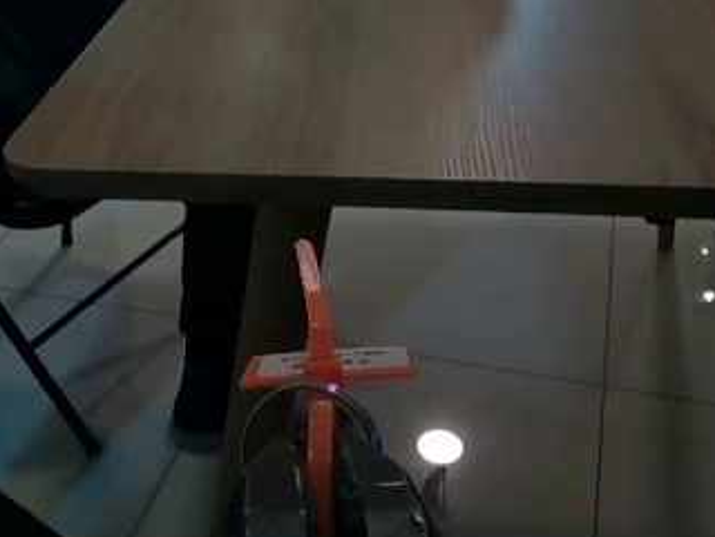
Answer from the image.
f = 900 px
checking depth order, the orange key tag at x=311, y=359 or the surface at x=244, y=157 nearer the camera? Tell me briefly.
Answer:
The orange key tag at x=311, y=359 is nearer the lens.
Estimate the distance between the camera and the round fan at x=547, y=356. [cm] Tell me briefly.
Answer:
There isn't a round fan in this view.
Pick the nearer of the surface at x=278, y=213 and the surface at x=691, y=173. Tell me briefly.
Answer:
The surface at x=691, y=173.
